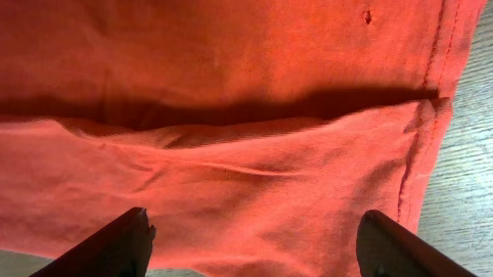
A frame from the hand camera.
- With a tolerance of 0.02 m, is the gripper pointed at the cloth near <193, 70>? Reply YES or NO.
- NO.
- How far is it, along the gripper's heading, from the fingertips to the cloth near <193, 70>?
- Approx. 8.3 cm.
